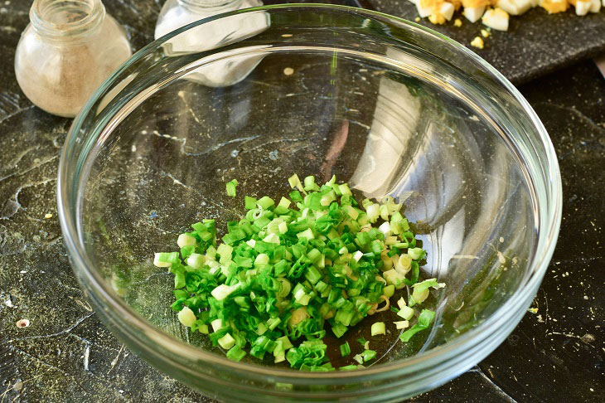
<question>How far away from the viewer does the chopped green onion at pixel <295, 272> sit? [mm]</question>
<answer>513</answer>
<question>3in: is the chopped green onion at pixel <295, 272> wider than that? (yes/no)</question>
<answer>Yes.</answer>
